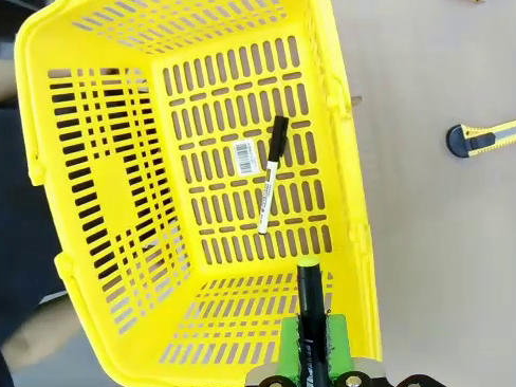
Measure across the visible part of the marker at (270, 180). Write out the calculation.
True size ~ 13.5 cm
Edge pixels: (261, 233), (282, 117)
Size in pixels = sqrt((282 - 261)**2 + (233 - 117)**2) = 118 px
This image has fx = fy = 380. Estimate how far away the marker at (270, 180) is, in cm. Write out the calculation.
Distance from the camera = focal length * true size / size in pixels = 380 * 13.5 / 118 = 43.5 cm
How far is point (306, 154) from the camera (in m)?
0.416
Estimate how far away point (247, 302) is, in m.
0.410
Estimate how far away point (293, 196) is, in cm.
43.3
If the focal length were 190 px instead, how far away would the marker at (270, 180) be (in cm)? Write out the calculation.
Distance from the camera = focal length * true size / size in pixels = 190 * 13.5 / 118 = 21.7 cm
